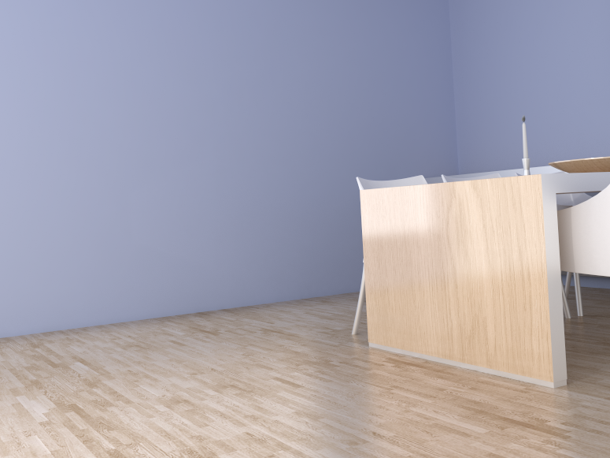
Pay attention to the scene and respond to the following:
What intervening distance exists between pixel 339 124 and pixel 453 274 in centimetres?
270

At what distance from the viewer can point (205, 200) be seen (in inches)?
184

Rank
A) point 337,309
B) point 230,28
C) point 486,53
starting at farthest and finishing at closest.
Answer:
point 486,53
point 230,28
point 337,309

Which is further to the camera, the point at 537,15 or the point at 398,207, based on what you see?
the point at 537,15

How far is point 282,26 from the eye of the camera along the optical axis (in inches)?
197

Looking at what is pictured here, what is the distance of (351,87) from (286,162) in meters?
0.83

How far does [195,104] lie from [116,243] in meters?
1.07

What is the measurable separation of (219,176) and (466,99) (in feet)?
7.56

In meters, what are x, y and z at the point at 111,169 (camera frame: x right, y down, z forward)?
(-1.22, -0.37, 4.32)

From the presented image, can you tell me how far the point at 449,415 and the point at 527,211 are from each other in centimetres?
76

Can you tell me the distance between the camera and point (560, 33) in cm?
500

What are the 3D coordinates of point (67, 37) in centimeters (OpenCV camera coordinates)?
(-146, -117, 417)

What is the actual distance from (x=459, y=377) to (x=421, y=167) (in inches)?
129

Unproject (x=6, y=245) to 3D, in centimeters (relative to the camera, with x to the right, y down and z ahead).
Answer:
(-173, 10, 398)

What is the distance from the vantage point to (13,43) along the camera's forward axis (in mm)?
4000

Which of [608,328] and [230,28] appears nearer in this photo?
[608,328]

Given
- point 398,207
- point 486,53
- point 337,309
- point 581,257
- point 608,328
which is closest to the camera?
point 581,257

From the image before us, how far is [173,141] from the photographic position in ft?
14.9

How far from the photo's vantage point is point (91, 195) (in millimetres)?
4249

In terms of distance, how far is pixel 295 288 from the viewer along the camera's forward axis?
5043 millimetres

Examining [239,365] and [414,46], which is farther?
[414,46]

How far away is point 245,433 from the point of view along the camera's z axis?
6.75ft

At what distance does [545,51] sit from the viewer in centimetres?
512
